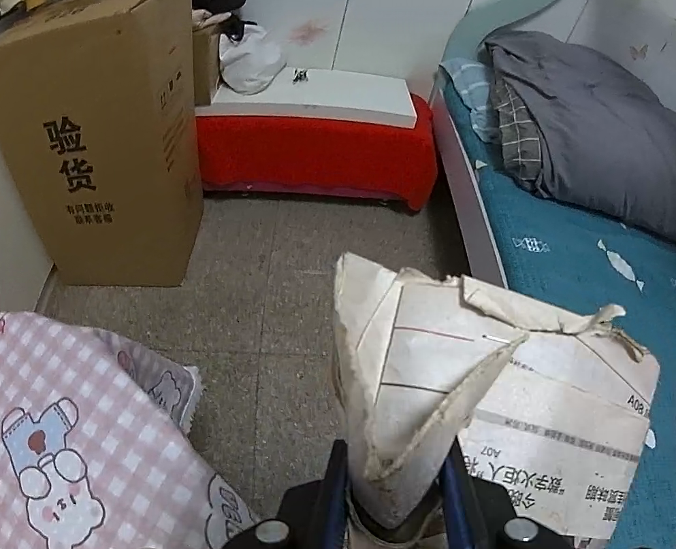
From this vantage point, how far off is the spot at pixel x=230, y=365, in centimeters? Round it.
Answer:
The depth is 108 centimeters.
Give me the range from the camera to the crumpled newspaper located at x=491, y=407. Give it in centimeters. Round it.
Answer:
I'd estimate 12 centimeters.
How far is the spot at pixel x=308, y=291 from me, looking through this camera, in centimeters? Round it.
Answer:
It's roughly 126 centimeters from the lens.
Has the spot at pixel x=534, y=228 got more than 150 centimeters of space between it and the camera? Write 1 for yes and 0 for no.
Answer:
0
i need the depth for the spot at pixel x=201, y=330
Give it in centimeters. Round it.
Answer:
Around 113 centimeters.
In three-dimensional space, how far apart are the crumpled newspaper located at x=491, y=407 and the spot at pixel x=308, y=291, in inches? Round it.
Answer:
approx 45 inches
